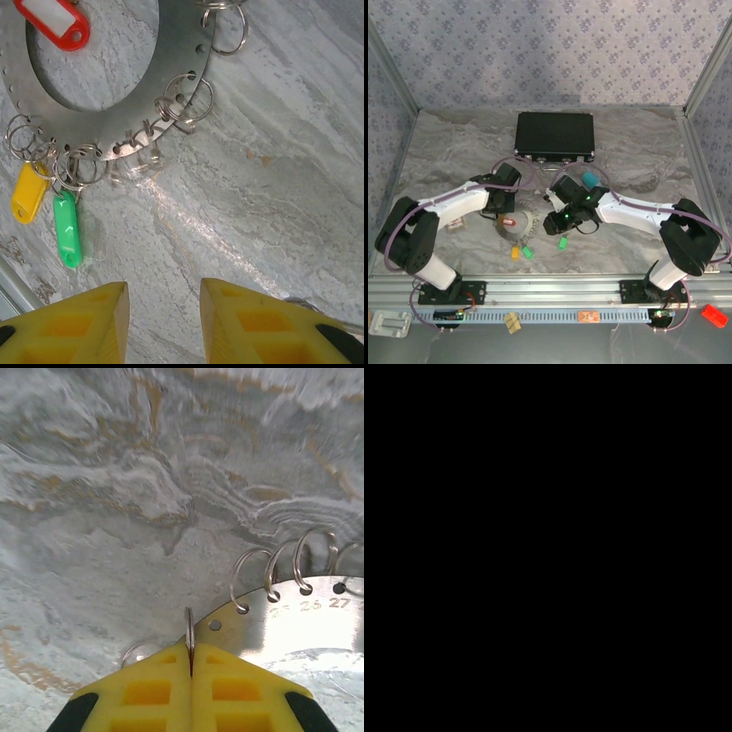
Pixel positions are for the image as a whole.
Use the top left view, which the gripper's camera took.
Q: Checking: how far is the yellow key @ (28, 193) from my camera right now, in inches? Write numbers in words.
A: eight inches
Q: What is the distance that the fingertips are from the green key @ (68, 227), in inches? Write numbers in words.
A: four inches
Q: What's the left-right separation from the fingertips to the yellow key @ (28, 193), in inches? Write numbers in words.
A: left by three inches
